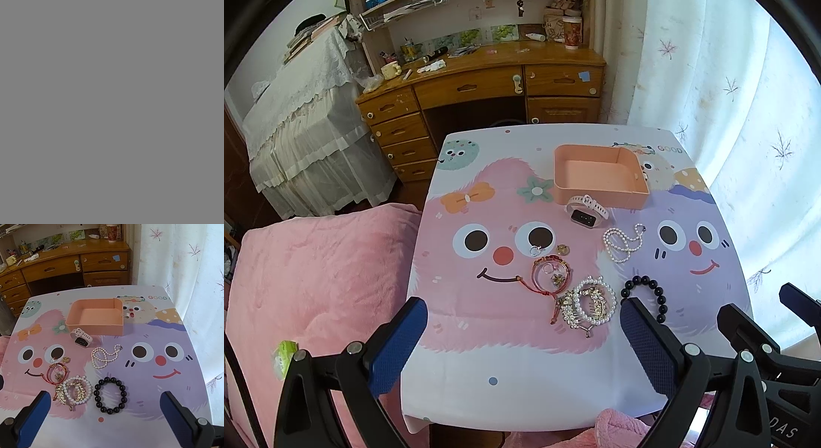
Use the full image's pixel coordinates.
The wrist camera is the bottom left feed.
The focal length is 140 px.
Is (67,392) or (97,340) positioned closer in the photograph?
(67,392)

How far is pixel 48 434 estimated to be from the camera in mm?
251

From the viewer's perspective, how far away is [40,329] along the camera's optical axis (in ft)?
1.52

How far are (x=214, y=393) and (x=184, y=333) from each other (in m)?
0.23

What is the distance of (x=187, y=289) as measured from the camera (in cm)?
43.1

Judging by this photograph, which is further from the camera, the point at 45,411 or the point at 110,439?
the point at 110,439

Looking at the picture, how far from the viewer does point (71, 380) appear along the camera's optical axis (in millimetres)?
343

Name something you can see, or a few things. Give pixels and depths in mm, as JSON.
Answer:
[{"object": "table", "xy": [105, 434], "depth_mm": 257}]

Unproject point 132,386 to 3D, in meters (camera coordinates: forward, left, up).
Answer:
(0.330, -0.054, -0.126)

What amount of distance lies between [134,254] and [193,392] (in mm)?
778

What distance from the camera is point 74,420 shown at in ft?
0.91

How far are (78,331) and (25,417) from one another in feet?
1.04

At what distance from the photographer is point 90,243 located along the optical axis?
0.96 meters

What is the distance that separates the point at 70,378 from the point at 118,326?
197mm

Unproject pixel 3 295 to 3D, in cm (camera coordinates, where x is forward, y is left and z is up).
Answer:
(98.1, 102.0, 42.9)

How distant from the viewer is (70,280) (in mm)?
1157

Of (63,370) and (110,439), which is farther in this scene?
(63,370)

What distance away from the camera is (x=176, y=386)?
323 mm
